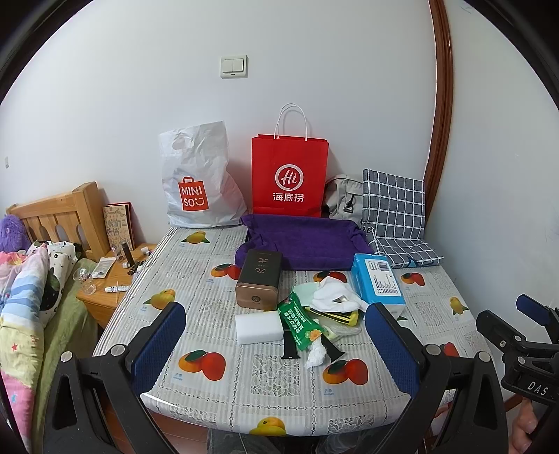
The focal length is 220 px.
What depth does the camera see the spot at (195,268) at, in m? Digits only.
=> 0.509
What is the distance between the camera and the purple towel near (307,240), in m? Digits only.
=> 0.628
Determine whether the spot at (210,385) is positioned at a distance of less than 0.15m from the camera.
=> No
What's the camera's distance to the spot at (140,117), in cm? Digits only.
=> 58.8
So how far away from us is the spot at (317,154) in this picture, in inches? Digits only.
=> 23.3
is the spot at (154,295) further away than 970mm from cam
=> No
